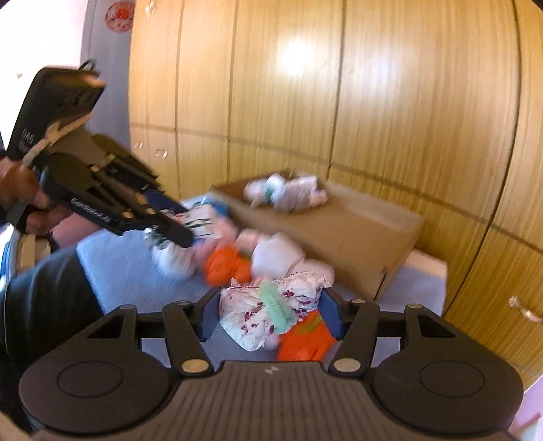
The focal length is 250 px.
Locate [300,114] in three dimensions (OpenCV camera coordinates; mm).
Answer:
(59, -213, 488)

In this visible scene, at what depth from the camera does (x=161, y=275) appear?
0.908 ft

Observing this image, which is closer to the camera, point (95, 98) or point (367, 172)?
point (95, 98)

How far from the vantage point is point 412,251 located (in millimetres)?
362

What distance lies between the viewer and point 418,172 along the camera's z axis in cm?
36.1

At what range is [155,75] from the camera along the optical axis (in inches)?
34.49

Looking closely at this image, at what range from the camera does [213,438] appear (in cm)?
3.3

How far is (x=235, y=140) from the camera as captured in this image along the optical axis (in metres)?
0.646

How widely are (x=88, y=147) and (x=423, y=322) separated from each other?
255mm

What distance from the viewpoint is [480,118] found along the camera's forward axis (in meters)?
0.256

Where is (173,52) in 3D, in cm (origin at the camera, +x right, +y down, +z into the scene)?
(-35.2, -61.1, 74.0)

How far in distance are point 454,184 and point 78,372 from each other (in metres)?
0.442

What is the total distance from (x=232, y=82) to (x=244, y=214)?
419 millimetres

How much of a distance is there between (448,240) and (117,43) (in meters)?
2.152

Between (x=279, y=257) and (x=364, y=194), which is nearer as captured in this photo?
(x=279, y=257)

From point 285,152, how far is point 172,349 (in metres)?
0.524

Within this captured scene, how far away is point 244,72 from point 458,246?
1.919 ft

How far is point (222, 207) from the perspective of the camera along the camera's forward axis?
370 millimetres

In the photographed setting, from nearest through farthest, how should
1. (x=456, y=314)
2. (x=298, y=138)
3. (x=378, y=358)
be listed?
(x=378, y=358)
(x=456, y=314)
(x=298, y=138)

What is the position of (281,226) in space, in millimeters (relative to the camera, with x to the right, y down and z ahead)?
(12, 7, 318)

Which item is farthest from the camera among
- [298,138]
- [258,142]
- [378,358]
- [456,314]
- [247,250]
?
[258,142]

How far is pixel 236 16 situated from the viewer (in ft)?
1.665

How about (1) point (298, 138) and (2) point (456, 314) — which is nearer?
(2) point (456, 314)
